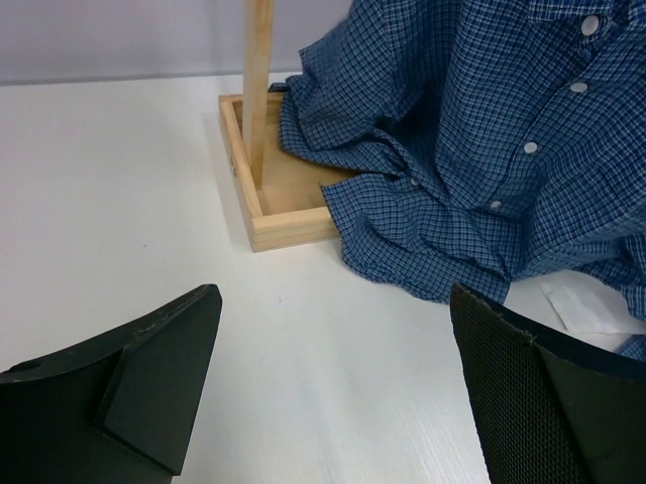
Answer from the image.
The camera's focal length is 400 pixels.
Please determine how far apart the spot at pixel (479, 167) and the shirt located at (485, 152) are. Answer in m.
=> 0.019 meters
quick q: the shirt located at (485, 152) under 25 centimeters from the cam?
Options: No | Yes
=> No
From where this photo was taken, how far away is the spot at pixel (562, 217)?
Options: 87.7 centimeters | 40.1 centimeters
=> 40.1 centimeters
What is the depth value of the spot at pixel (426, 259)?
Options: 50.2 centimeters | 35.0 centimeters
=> 50.2 centimeters
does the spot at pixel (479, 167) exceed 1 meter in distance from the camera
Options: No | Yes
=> No
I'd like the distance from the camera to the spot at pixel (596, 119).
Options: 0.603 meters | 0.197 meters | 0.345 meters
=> 0.345 meters
